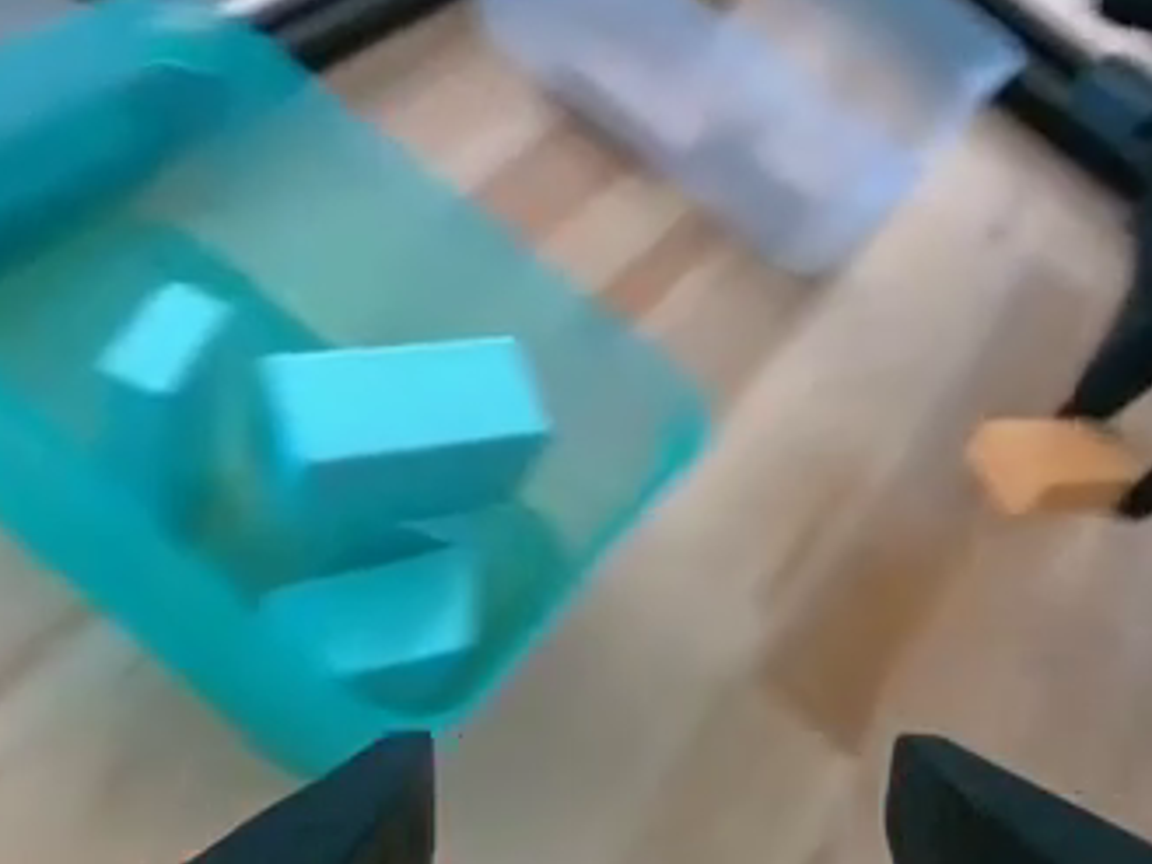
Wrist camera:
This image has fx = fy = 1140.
When pixel columns are numbered from the left, which object has the smaller column index, the orange block at (x=1055, y=466) or the small teal block at (x=404, y=425)?
the small teal block
If a laser pointer's dot moved from the small teal block at (x=404, y=425) to the orange block at (x=1055, y=466) on a screen displaying this picture, would it travel right or left?
right
